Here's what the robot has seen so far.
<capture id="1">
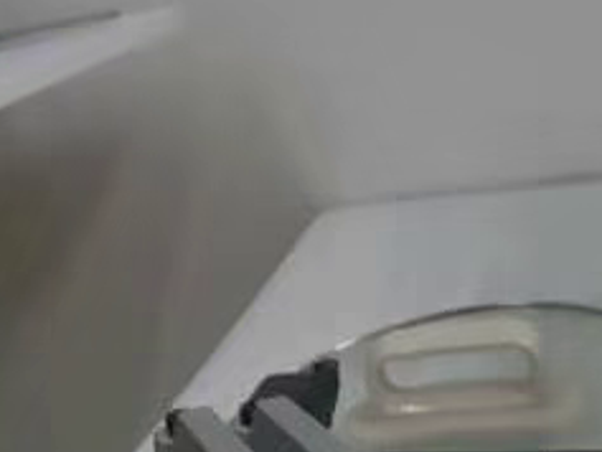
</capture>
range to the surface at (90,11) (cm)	79.6
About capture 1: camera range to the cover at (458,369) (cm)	39.4
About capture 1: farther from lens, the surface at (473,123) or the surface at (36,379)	surface at (36,379)
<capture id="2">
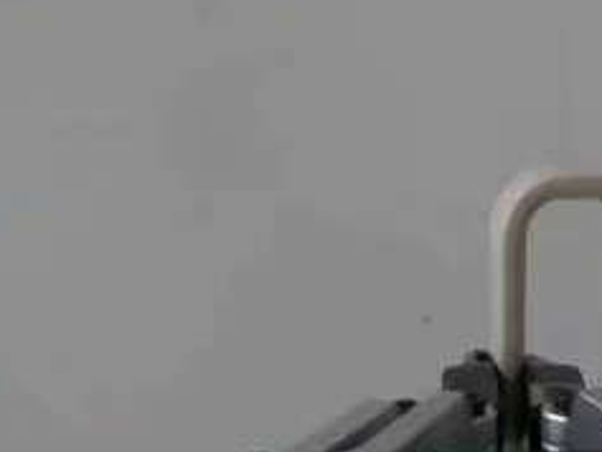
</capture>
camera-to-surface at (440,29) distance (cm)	49.0
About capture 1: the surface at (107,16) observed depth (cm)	72.9
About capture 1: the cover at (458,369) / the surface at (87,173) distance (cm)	55.5
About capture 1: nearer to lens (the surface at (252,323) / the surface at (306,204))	surface at (252,323)
